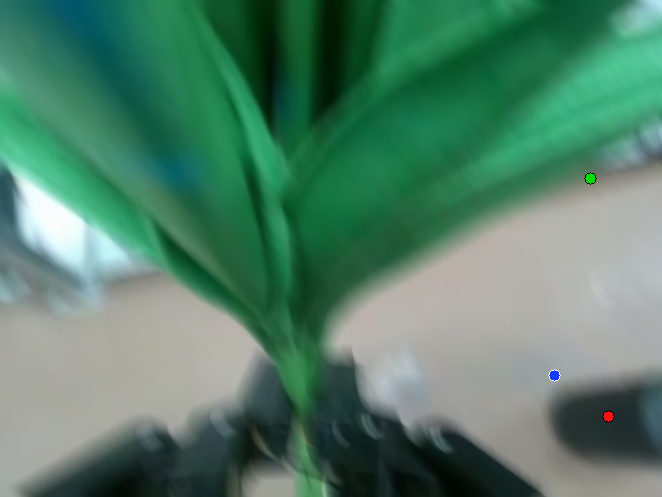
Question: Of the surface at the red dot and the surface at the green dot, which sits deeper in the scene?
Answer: The surface at the green dot, it's more distant.

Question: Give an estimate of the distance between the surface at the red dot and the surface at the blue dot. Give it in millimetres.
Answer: Around 166 mm, point to point.

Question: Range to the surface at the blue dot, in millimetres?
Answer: 623 mm or so.

